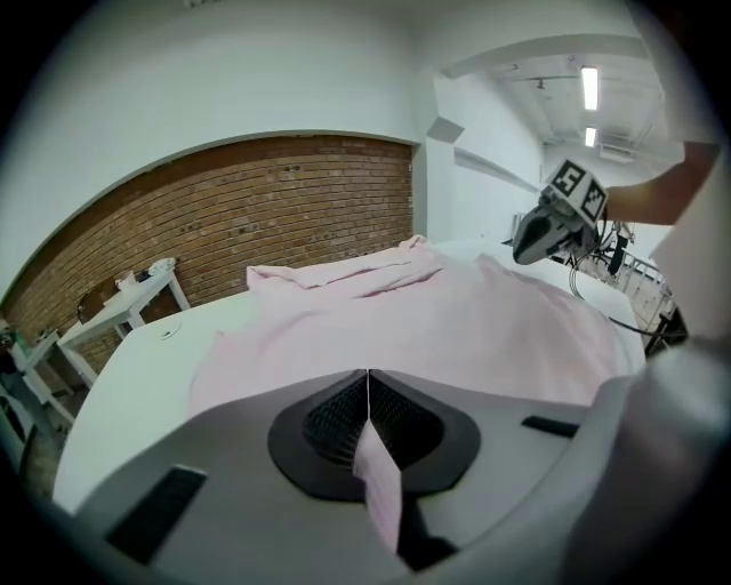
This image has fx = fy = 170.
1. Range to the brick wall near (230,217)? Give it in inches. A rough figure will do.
approx. 36 in
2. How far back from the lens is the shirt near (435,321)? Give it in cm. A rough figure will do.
approx. 20 cm
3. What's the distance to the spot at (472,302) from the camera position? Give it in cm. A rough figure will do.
approx. 23 cm
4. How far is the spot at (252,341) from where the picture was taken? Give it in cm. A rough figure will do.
approx. 19 cm
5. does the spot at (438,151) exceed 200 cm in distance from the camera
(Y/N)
N
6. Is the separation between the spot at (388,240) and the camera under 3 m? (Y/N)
Y
